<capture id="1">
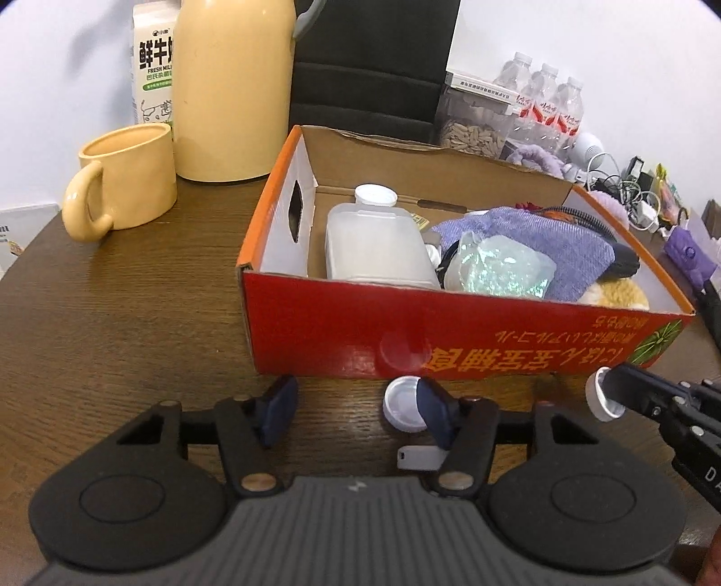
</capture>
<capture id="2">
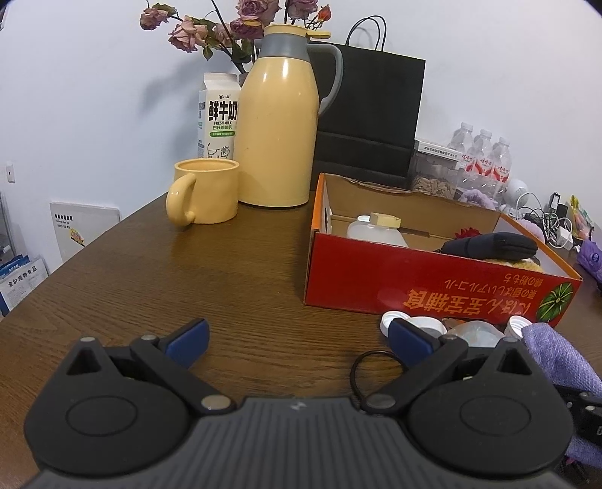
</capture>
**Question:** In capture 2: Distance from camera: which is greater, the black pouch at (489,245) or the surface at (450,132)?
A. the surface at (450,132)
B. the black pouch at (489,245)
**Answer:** A. the surface at (450,132)

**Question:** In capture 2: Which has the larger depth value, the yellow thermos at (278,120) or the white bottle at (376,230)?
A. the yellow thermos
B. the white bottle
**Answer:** A. the yellow thermos

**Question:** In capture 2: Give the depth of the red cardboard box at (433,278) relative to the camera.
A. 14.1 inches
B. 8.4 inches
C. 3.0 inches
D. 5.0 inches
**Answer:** B. 8.4 inches

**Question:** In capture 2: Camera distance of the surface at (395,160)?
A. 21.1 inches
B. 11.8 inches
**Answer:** A. 21.1 inches

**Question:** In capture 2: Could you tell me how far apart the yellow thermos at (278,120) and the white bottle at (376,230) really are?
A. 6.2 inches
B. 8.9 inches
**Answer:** B. 8.9 inches

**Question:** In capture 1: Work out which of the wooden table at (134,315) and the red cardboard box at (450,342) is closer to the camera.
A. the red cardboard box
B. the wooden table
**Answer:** A. the red cardboard box

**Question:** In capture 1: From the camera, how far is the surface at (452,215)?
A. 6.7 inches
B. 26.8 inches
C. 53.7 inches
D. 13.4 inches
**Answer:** D. 13.4 inches

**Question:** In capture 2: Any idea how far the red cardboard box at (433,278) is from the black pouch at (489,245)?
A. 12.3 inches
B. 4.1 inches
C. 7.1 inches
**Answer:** B. 4.1 inches

